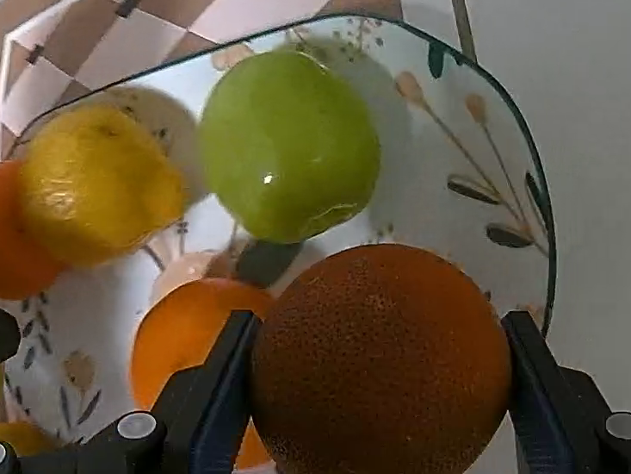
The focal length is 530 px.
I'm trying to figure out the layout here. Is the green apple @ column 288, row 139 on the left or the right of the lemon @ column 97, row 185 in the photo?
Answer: right
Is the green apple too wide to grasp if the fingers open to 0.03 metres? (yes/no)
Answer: yes
